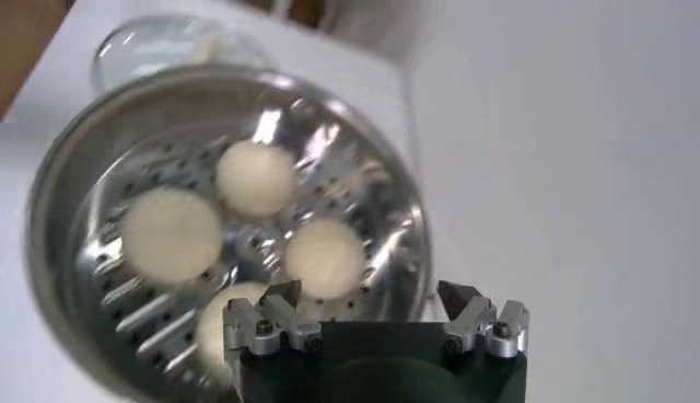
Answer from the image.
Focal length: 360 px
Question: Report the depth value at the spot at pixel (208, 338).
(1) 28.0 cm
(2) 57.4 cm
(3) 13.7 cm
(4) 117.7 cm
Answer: (1) 28.0 cm

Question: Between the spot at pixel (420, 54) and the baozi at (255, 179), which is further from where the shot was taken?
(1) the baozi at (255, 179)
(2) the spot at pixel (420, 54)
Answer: (2) the spot at pixel (420, 54)

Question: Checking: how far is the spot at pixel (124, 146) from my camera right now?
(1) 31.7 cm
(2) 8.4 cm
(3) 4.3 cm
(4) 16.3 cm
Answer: (1) 31.7 cm

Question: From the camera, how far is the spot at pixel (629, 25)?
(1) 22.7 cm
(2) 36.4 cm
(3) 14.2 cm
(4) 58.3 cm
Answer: (2) 36.4 cm

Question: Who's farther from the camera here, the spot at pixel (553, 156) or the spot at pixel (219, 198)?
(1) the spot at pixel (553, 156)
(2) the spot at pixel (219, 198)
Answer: (1) the spot at pixel (553, 156)

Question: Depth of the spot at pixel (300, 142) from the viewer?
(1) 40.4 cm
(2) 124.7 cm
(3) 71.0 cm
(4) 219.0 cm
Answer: (1) 40.4 cm

